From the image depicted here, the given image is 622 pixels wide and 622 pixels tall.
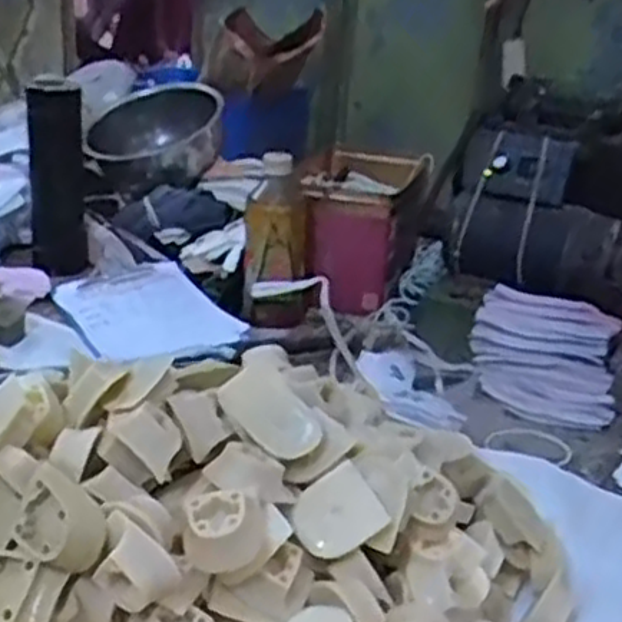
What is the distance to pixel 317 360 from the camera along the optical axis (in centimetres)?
90.3

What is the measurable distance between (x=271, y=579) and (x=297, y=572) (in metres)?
0.02

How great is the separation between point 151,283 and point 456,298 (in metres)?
0.33

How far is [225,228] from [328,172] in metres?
0.16

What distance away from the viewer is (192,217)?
116.3 centimetres

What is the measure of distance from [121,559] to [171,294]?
602mm

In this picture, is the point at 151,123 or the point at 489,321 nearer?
the point at 489,321

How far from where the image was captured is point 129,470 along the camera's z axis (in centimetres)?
49.6

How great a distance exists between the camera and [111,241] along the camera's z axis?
112.2 centimetres

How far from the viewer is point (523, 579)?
61.4 centimetres

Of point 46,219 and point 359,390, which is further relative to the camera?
point 46,219

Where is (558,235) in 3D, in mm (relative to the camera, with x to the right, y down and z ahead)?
(236, -71, 902)

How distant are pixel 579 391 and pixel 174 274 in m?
0.46

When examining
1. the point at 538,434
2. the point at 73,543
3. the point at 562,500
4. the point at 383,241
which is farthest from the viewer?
the point at 383,241

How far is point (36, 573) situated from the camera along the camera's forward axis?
0.45 m

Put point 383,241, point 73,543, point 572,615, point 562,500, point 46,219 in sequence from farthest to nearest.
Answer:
point 46,219, point 383,241, point 562,500, point 572,615, point 73,543

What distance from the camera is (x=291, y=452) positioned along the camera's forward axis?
1.745ft

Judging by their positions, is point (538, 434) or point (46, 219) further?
point (46, 219)

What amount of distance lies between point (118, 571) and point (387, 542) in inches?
6.30

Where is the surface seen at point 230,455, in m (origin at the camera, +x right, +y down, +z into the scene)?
(-0.045, 0.080, 0.514)

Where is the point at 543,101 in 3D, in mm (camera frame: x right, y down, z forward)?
(243, -219, 992)

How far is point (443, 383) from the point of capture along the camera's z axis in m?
0.89

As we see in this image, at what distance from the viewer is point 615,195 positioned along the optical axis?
38.83 inches
